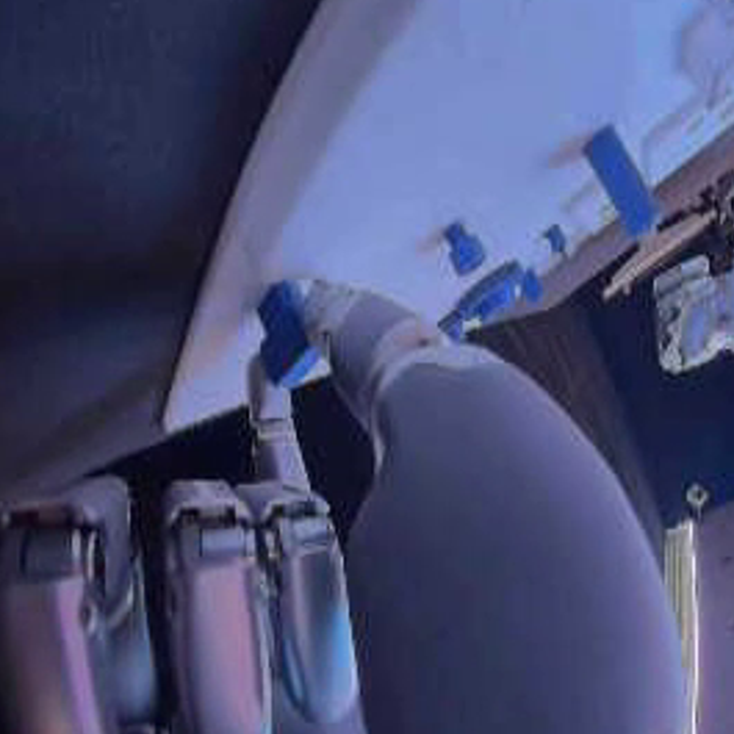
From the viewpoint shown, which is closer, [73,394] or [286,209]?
[286,209]

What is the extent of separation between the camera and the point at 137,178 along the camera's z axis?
73mm

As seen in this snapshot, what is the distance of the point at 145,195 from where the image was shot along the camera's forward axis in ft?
0.256

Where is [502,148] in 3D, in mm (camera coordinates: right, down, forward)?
(42, -56, 108)

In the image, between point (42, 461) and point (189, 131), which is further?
point (42, 461)

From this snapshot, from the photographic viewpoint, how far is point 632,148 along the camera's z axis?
18.7cm

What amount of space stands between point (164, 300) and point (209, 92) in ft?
0.198

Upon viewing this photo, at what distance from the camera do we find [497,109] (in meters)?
0.089

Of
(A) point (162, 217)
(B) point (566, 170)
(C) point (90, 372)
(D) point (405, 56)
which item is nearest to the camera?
(D) point (405, 56)

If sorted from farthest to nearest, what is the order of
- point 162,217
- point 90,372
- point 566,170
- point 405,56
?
point 566,170
point 90,372
point 162,217
point 405,56

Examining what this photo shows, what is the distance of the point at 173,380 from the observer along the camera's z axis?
147mm

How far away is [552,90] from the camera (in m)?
0.091

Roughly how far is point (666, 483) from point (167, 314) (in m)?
3.054

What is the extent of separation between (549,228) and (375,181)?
214 mm

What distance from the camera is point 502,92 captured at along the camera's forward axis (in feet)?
0.273

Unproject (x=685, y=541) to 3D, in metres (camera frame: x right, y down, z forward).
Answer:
(2.197, 0.850, 1.864)

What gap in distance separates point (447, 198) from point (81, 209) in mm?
104

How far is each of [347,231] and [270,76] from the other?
0.137 feet

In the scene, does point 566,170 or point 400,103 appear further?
point 566,170

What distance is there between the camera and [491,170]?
117mm

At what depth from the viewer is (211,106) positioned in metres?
0.071

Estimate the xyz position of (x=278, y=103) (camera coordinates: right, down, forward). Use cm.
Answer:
(-2.0, -4.9, 7.7)

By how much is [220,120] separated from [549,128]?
0.100 metres
